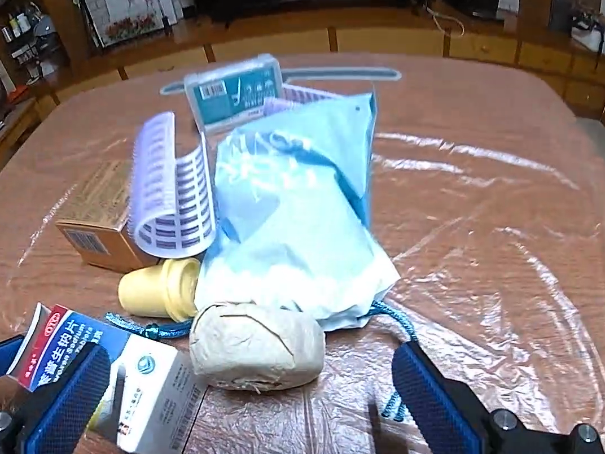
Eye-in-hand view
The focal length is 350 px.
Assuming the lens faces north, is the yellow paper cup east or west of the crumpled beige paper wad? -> West
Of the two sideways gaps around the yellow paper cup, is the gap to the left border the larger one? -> No
